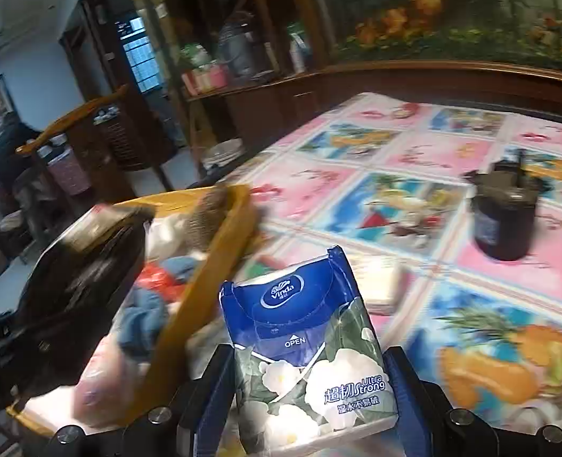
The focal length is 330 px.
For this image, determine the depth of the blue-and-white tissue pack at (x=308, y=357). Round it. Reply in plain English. Somewhere near 4 inches.
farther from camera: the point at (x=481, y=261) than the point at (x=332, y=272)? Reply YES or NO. YES
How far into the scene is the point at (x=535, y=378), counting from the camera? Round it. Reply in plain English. 5 inches.
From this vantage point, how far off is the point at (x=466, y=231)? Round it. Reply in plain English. Depth: 10 inches.
